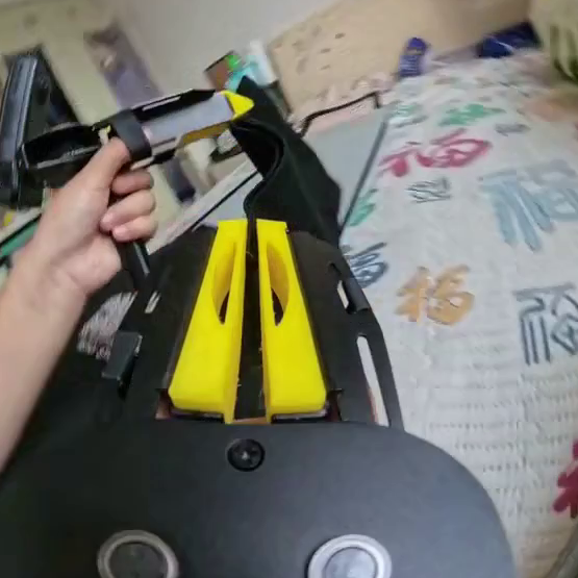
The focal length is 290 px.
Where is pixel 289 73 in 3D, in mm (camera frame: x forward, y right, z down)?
(2463, 63, -2173)

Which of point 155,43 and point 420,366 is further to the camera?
point 155,43

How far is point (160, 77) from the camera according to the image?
2.986 meters

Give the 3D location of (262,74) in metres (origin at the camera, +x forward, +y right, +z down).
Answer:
(2.437, -0.209, -2.155)

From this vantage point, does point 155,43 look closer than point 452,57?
No

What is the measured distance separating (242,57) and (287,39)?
58.9cm

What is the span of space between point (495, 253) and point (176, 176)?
4299 millimetres

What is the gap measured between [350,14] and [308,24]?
43.3 cm

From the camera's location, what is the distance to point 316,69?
2.336 m

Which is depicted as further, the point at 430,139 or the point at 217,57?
the point at 217,57

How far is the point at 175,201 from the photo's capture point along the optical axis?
374.3 centimetres

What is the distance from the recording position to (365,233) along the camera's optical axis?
507mm

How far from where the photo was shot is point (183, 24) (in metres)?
2.363

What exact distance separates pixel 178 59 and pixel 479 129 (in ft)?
12.298

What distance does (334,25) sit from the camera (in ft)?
6.461

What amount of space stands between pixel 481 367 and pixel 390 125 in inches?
41.76

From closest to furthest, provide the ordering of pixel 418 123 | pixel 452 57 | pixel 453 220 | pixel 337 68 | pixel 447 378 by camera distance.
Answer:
pixel 447 378
pixel 453 220
pixel 418 123
pixel 452 57
pixel 337 68

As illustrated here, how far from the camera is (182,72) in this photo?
2856 millimetres

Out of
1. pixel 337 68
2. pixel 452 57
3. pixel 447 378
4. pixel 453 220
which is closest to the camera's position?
pixel 447 378

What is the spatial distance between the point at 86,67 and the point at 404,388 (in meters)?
4.396

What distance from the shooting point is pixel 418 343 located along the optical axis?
1.018 ft

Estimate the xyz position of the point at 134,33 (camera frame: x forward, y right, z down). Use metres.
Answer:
(2.556, -2.011, -3.374)

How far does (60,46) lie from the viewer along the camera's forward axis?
6.635ft
